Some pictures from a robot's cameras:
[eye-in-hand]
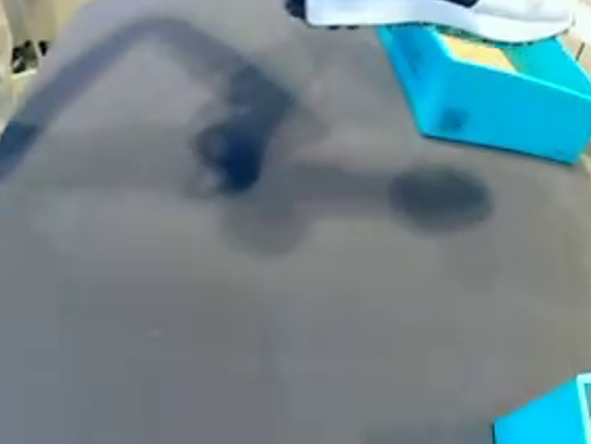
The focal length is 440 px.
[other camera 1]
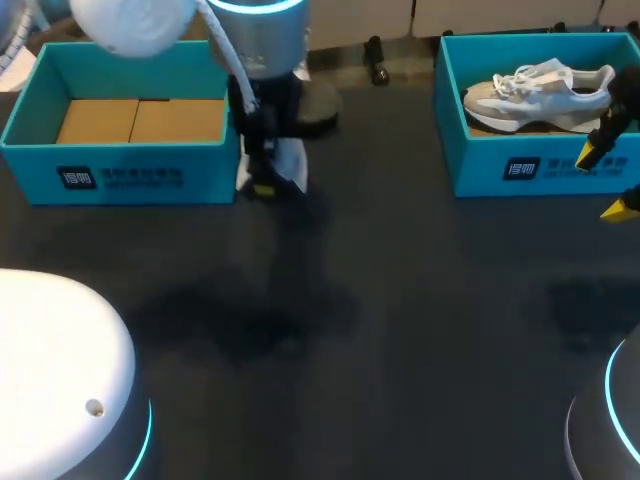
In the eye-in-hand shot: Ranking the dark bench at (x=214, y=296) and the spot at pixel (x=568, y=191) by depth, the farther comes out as the spot at pixel (x=568, y=191).
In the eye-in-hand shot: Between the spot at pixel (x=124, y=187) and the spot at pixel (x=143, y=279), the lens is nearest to the spot at pixel (x=143, y=279).
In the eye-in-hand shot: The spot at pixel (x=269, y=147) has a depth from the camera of twenty-three inches.
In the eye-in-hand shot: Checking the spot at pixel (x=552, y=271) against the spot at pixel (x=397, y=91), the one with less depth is the spot at pixel (x=552, y=271).
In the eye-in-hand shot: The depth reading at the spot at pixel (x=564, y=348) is eighteen inches.
